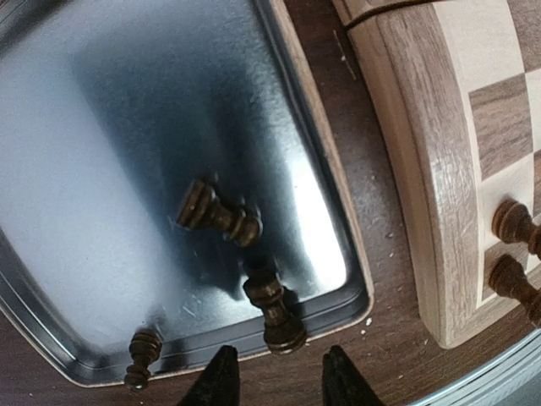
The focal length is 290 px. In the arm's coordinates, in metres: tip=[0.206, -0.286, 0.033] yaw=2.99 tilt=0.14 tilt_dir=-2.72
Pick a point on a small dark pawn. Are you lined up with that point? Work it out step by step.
Small dark pawn: pixel (145, 346)
Where the gripper would land: (278, 343)
Gap right in the picture ≈ -0.061 m
Gap up in the picture ≈ -0.017 m
Picture right, in the arm's axes = (cos(yaw), sin(yaw)) = (cos(2.99), sin(2.99)) = (-0.989, 0.151)
Picture up, in the arm's axes = (-sin(yaw), cos(yaw)) = (-0.151, -0.989)
Move = gap right × picture right + gap up × picture up = -0.061 × (-0.989, 0.151) + (-0.017) × (-0.151, -0.989) = (0.063, 0.008) m
Goal = tip + move = (0.206, -0.286) + (0.063, 0.008) = (0.269, -0.278) m
Length of the move = √(0.063² + 0.008²) = 0.064 m
Lined up (within 0.02 m)? 0.064 ≥ 0.02, so no
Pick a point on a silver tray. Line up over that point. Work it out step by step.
Silver tray: pixel (132, 99)
Where the gripper would land: (278, 343)
Gap right in the picture ≈ -0.047 m
Gap up in the picture ≈ 0.088 m
Picture right, in the arm's axes = (cos(yaw), sin(yaw)) = (cos(2.99), sin(2.99)) = (-0.989, 0.151)
Picture up, in the arm's axes = (-sin(yaw), cos(yaw)) = (-0.151, -0.989)
Move = gap right × picture right + gap up × picture up = -0.047 × (-0.989, 0.151) + 0.088 × (-0.151, -0.989) = (0.033, -0.094) m
Goal = tip + move = (0.206, -0.286) + (0.033, -0.094) = (0.239, -0.380) m
Length of the move = √(0.033² + (-0.094)²) = 0.100 m
Lined up before the move (within 0.02 m)? 0.100 ≥ 0.02, so no
